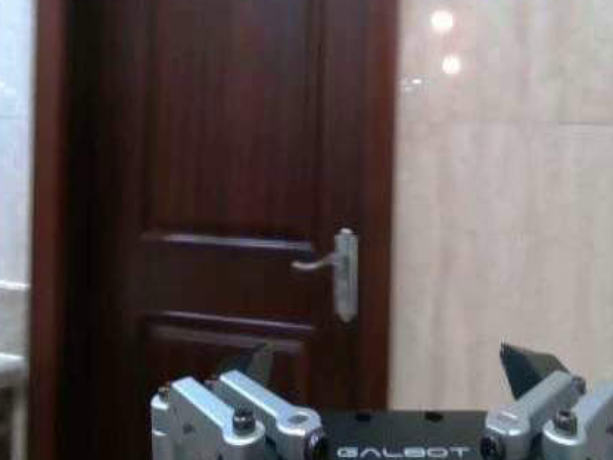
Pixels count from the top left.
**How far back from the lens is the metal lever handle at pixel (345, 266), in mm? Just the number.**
1016

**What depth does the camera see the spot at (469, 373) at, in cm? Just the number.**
87.0

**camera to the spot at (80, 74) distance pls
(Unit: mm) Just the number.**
1130

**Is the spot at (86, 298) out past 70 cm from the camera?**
Yes.

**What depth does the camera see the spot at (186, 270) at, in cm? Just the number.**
113.8

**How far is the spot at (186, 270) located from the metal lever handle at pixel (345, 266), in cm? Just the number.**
37.4

